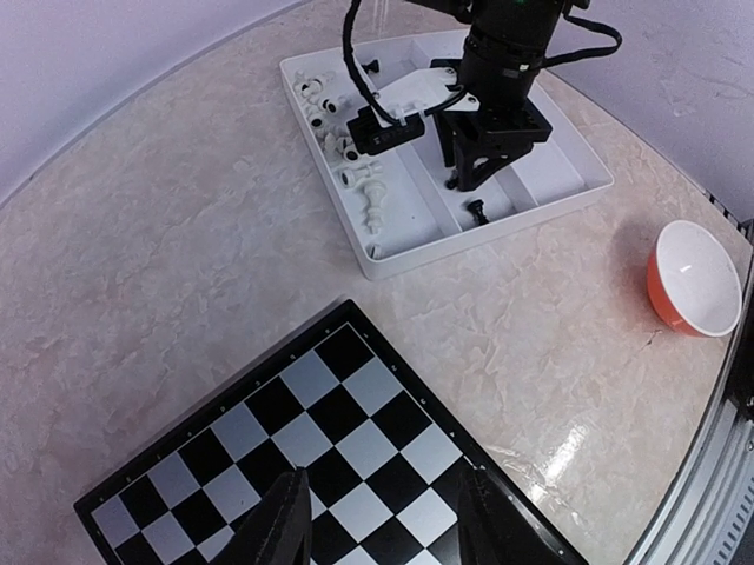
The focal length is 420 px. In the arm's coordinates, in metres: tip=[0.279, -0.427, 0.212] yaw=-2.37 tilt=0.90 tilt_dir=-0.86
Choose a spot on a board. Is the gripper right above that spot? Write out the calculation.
Board: at (355, 412)
Where the gripper would land: (360, 476)
Offset right in the image: about -0.003 m
Offset up in the image: about 0.045 m
Image right, in the arm's axes = (cos(yaw), sin(yaw)) = (cos(-2.37), sin(-2.37)) = (-0.717, -0.697)
Image up, in the arm's axes = (-sin(yaw), cos(yaw)) = (0.697, -0.717)
Move = offset right * image right + offset up * image up = -0.003 * (-0.717, -0.697) + 0.045 * (0.697, -0.717) = (0.034, -0.030) m
Goal = tip + move = (0.279, -0.427) + (0.034, -0.030) = (0.313, -0.457) m
Length of the move = sqrt(0.034^2 + (-0.030)^2) = 0.045 m
Lined up (within 0.02 m)? 0.045 >= 0.02, so no
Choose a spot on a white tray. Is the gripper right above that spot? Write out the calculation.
White tray: at (566, 177)
Where the gripper would land: (360, 476)
Offset right in the image: about 0.217 m
Offset up in the image: about 0.279 m
Image right, in the arm's axes = (cos(yaw), sin(yaw)) = (cos(-2.37), sin(-2.37)) = (-0.717, -0.697)
Image up, in the arm's axes = (-sin(yaw), cos(yaw)) = (0.697, -0.717)
Move = offset right * image right + offset up * image up = 0.217 * (-0.717, -0.697) + 0.279 * (0.697, -0.717) = (0.039, -0.351) m
Goal = tip + move = (0.279, -0.427) + (0.039, -0.351) = (0.318, -0.778) m
Length of the move = sqrt(0.039^2 + (-0.351)^2) = 0.353 m
Lined up (within 0.02 m)? 0.353 >= 0.02, so no
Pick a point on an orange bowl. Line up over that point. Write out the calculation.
Orange bowl: at (695, 277)
Where the gripper would land: (360, 476)
Offset right in the image: about 0.334 m
Offset up in the image: about 0.151 m
Image right, in the arm's axes = (cos(yaw), sin(yaw)) = (cos(-2.37), sin(-2.37)) = (-0.717, -0.697)
Image up, in the arm's axes = (-sin(yaw), cos(yaw)) = (0.697, -0.717)
Move = offset right * image right + offset up * image up = 0.334 * (-0.717, -0.697) + 0.151 * (0.697, -0.717) = (-0.134, -0.341) m
Goal = tip + move = (0.279, -0.427) + (-0.134, -0.341) = (0.145, -0.768) m
Length of the move = sqrt((-0.134)^2 + (-0.341)^2) = 0.366 m
Lined up before the move (within 0.02 m)? 0.366 >= 0.02, so no
